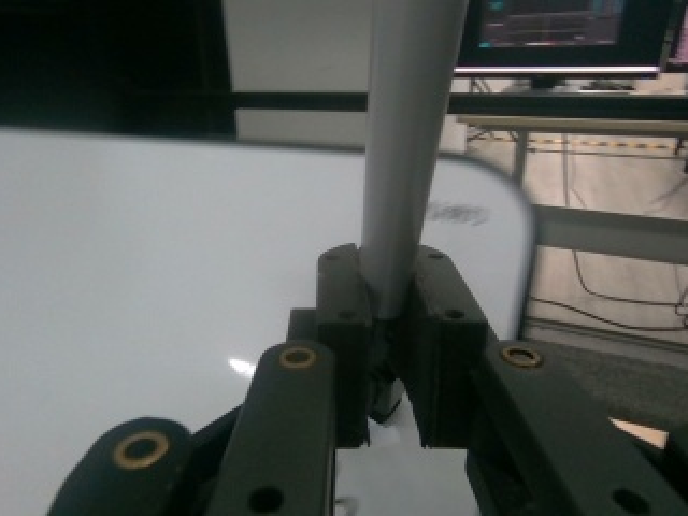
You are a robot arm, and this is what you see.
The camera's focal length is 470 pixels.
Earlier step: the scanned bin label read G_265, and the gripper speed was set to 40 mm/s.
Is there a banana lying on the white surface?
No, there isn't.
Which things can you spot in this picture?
I can see a dark gripper, a grey cylindrical object, a white board-like surface with a dark edge, a screen, a desk and some cables.
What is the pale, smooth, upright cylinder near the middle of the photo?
It is a plain grey rod-shaped object, possibly a marker or a tube.
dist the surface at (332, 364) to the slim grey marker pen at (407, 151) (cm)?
Around 3.4 centimetres.
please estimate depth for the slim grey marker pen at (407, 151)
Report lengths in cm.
About 7.1 centimetres from the camera.
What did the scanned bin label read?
G_265
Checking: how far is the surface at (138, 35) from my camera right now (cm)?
It's roughly 135.1 centimetres from the lens.
